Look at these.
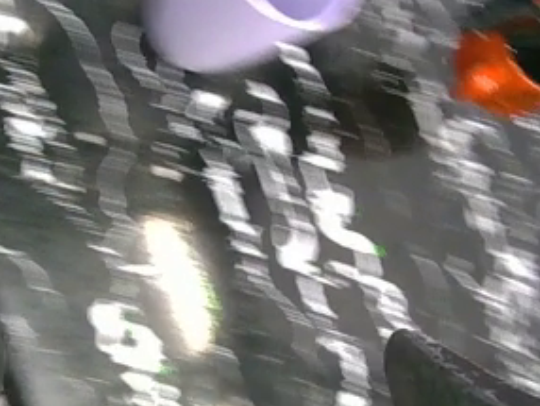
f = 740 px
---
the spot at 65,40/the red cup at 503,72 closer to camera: The spot at 65,40.
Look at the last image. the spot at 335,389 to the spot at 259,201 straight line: 12.8 cm.
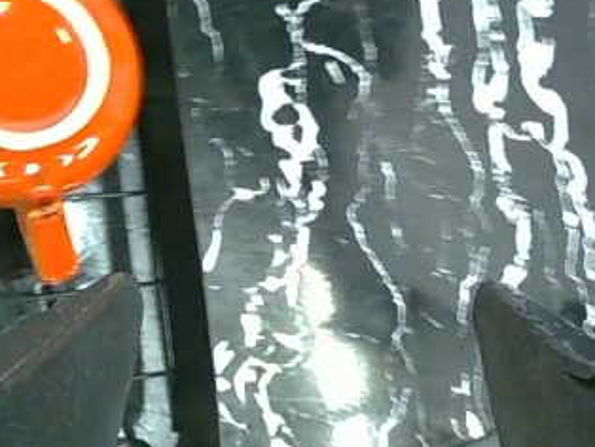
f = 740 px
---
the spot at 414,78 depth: 38.2 cm.
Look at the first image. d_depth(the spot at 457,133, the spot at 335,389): 10.5 cm.
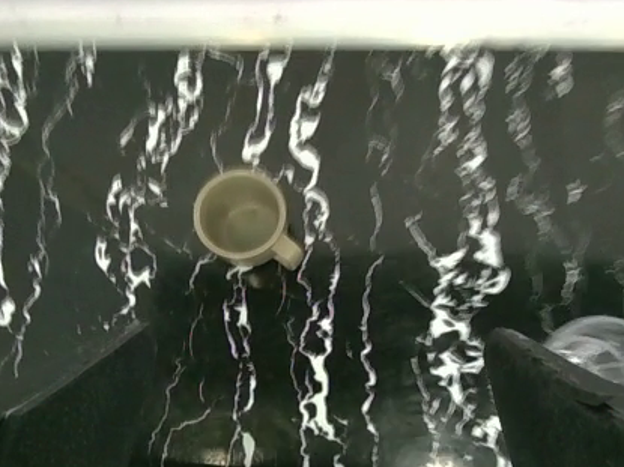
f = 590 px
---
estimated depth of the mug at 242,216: 47.0 cm.
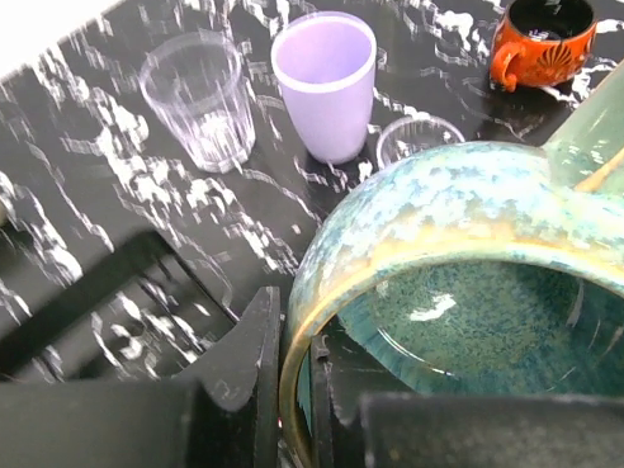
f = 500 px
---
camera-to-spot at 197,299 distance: 40.3 cm.
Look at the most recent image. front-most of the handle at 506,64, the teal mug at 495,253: The teal mug.
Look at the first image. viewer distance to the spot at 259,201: 45.5 cm.
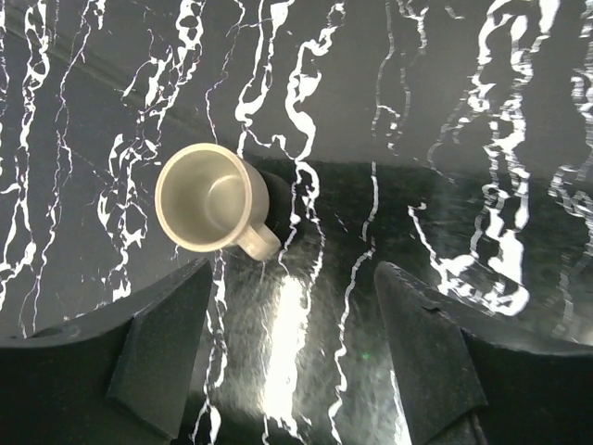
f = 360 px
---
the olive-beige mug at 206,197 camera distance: 26.6 cm.
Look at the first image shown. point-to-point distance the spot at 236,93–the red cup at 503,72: 16.2 cm.
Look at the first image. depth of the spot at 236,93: 45.9 cm.
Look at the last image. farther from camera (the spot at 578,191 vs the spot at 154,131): The spot at 154,131.
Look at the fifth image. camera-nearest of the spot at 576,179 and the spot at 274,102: The spot at 576,179.
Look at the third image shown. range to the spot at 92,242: 48.4 cm.
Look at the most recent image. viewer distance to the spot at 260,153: 26.9 cm.
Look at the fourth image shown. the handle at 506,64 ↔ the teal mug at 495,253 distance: 37.5 cm.
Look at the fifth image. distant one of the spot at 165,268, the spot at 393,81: The spot at 165,268.
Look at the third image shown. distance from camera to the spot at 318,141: 49.3 cm.
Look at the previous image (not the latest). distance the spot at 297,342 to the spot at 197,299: 31.1 cm.
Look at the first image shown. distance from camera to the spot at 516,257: 58.1 cm.
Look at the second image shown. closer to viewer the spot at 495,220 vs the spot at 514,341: The spot at 514,341.
